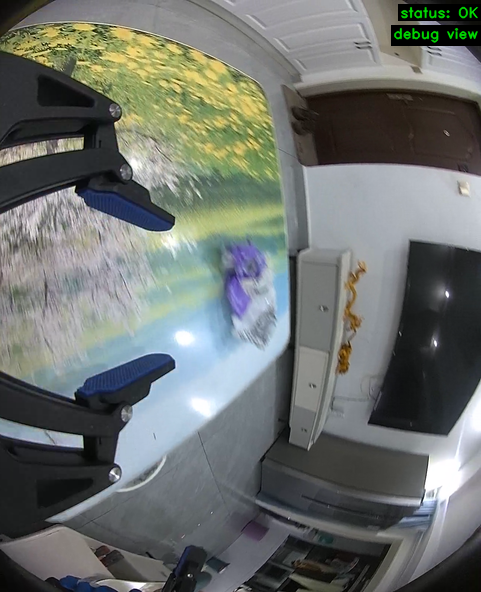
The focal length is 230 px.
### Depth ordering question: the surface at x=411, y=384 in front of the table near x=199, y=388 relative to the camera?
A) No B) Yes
A)

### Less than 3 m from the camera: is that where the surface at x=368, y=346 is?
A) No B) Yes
B)

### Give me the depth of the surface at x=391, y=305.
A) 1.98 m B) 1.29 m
B)

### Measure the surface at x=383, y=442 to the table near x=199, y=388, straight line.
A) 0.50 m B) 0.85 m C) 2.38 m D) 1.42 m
C)

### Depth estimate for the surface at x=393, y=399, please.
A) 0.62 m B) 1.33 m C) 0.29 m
B)

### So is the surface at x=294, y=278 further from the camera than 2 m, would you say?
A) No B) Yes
A)

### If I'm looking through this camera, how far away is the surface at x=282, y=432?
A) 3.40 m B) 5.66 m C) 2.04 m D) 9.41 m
C)

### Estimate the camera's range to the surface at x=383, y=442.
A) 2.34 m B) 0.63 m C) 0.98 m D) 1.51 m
D)

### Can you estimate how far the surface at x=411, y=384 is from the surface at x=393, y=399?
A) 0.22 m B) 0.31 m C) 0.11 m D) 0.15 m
A)

